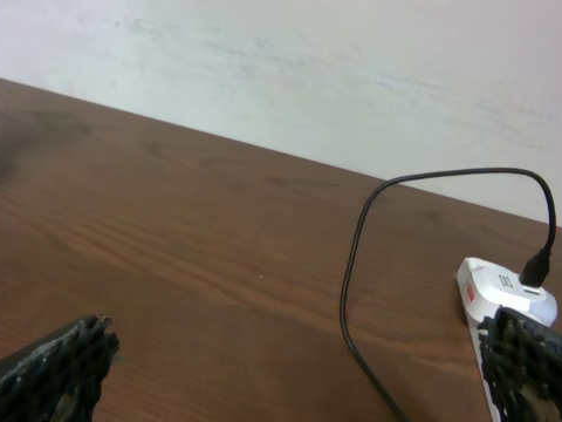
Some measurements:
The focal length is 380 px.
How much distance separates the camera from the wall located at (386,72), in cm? 53.3cm
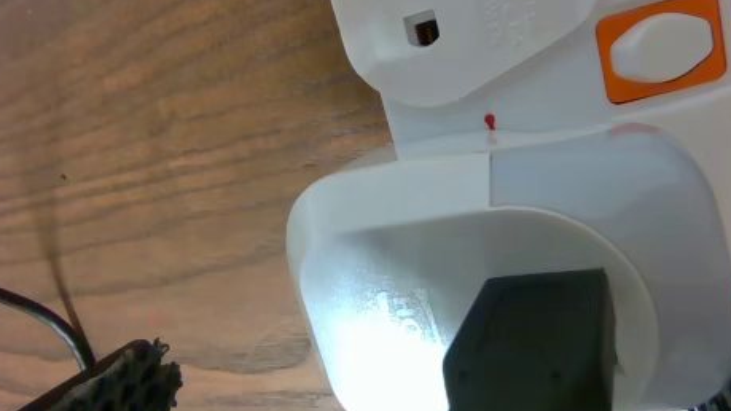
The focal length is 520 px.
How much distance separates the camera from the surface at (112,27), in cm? 15.4cm
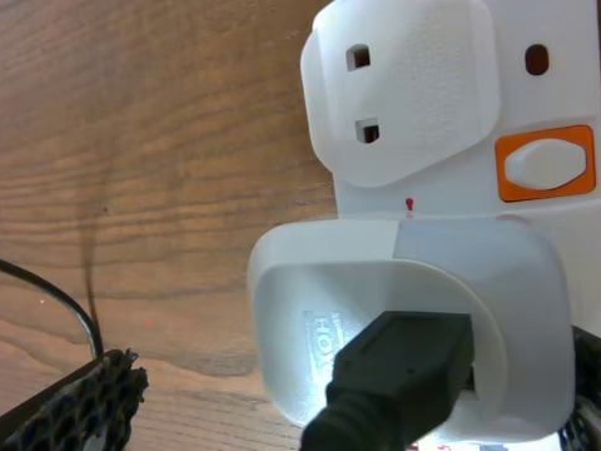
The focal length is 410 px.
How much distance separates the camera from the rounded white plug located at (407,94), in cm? 9.7cm
